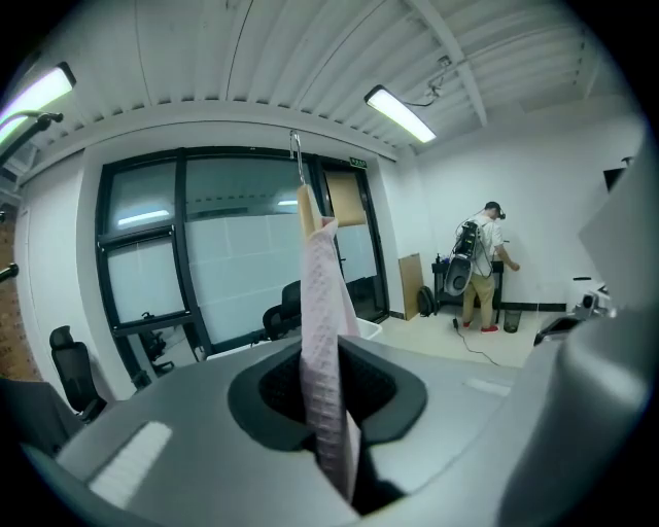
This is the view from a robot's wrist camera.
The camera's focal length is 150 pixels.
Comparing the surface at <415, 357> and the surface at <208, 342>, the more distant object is the surface at <208, 342>.
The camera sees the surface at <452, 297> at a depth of 1.93 m.
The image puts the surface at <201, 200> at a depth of 1.29 m.
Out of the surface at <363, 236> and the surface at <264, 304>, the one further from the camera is the surface at <363, 236>.
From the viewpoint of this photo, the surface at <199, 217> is 1.27 m away.
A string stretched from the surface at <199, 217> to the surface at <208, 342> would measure 1.23 m.
